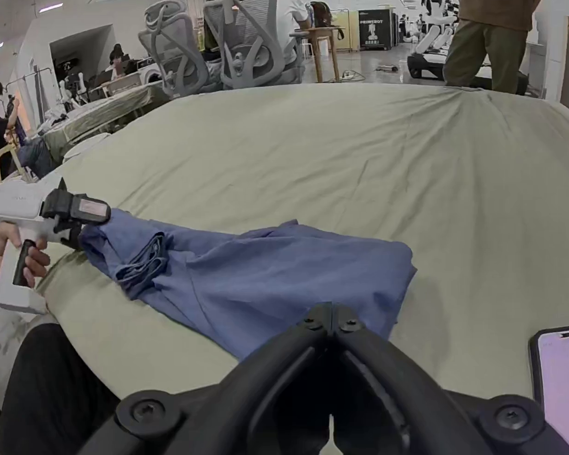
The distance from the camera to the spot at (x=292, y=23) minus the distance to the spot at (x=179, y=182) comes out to eight hundred ninety millimetres.
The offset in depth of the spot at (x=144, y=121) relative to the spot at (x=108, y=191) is five hundred thirty-three millimetres.
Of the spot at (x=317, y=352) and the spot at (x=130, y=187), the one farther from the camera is the spot at (x=130, y=187).
